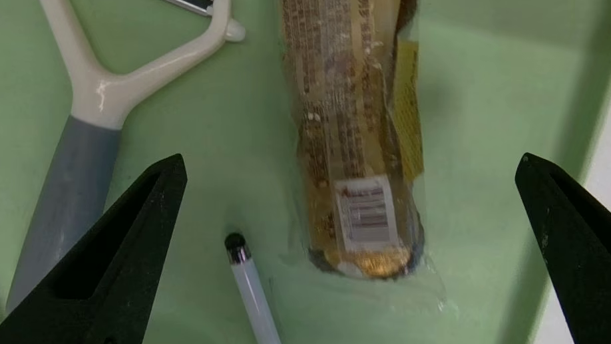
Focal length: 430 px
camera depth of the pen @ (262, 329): 17.8 cm
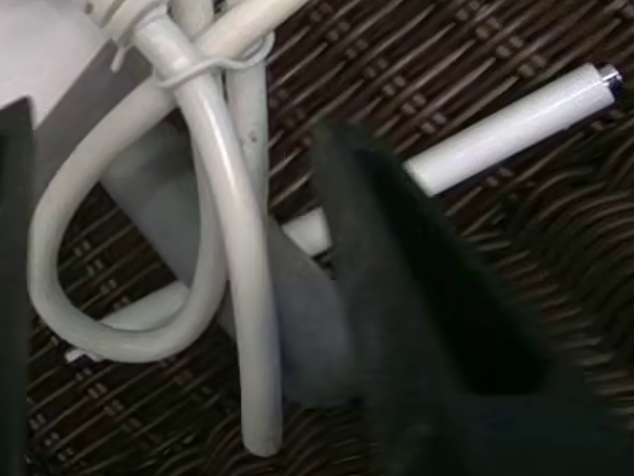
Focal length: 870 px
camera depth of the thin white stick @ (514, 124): 18.5 cm
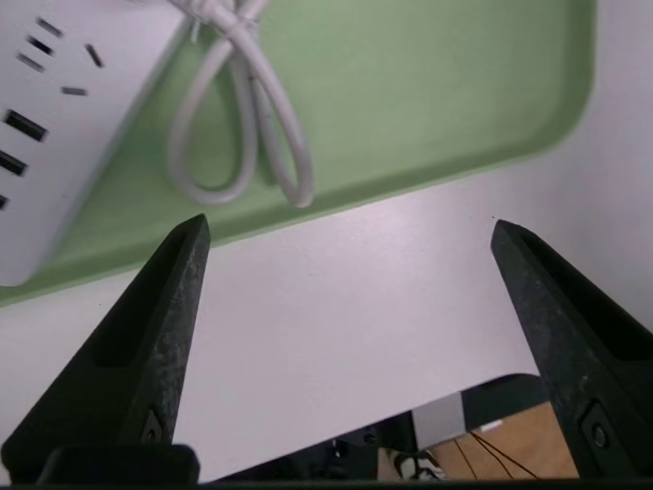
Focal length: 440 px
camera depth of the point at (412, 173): 22.1 cm
